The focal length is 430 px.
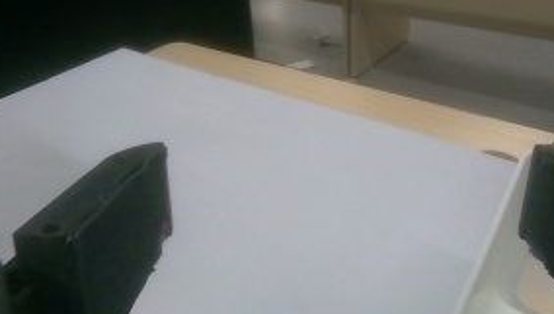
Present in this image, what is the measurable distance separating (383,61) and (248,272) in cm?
192.8

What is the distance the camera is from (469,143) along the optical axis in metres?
0.413

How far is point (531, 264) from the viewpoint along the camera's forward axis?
0.770ft

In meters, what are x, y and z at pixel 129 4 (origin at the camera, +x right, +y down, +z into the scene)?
(-0.492, -0.513, 1.431)

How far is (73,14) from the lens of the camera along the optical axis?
1299 mm

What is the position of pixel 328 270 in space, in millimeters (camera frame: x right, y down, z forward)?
(35, 76, 288)

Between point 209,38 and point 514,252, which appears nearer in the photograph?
point 514,252

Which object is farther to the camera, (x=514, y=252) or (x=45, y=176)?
(x=45, y=176)

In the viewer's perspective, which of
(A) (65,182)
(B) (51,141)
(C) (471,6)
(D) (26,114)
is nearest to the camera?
(A) (65,182)

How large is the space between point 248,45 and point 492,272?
4.754 ft

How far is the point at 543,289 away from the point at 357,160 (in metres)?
0.181

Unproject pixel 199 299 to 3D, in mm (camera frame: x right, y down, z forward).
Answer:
(-49, 91, 282)

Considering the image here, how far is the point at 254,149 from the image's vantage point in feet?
1.351

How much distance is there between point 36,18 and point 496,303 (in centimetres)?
135.0

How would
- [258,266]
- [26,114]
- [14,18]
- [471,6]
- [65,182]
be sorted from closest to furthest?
1. [258,266]
2. [65,182]
3. [26,114]
4. [14,18]
5. [471,6]

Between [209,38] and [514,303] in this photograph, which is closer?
[514,303]

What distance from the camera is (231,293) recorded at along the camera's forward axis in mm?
282

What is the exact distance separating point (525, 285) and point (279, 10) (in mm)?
2755

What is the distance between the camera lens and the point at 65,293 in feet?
0.211

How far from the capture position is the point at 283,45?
7.622ft

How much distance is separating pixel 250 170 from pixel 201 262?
10.5 cm

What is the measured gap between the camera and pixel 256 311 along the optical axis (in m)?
0.271

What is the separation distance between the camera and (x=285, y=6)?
9.330 feet
